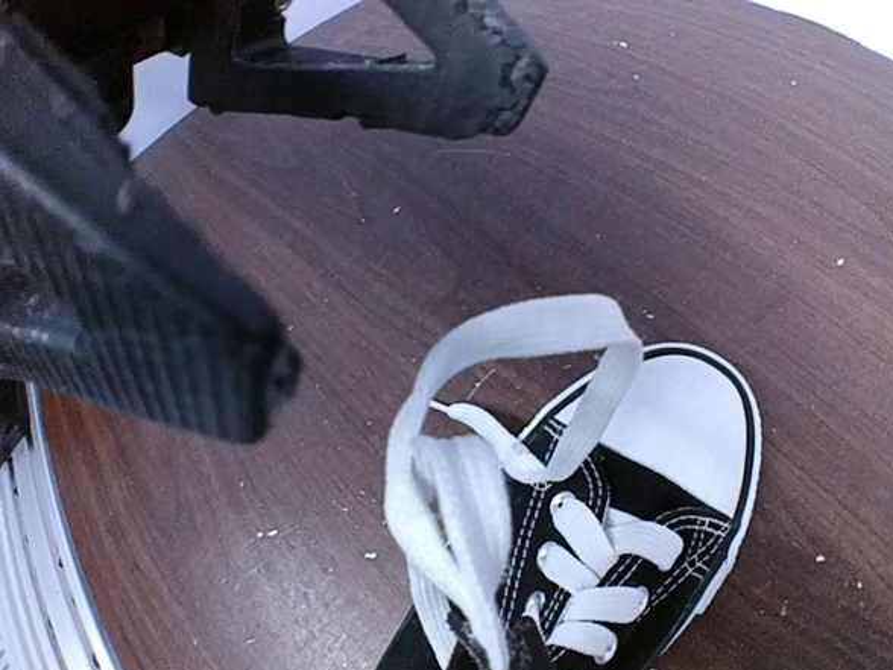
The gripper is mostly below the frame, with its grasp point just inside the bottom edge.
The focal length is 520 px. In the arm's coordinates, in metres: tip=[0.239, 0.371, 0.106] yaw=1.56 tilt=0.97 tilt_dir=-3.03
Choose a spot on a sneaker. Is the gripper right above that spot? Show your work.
Sneaker: at (596, 524)
Spot straight below the gripper: (548, 639)
Error right in the picture ≈ 0.020 m
Error up in the picture ≈ 0.032 m
Picture right, in the arm's axes = (cos(yaw), sin(yaw)) = (cos(1.56), sin(1.56)) = (0.011, 1.000)
Picture up, in the arm's axes = (-sin(yaw), cos(yaw)) = (-1.000, 0.011)
Move = error right × picture right + error up × picture up = 0.020 × (0.011, 1.000) + 0.032 × (-1.000, 0.011) = (-0.032, 0.020) m
Target = tip + move = (0.239, 0.371) + (-0.032, 0.020) = (0.207, 0.391) m
Distance to move = √((-0.032)² + 0.020²) = 0.038 m
Lined up (within 0.02 m)? 0.038 ≥ 0.02, so no
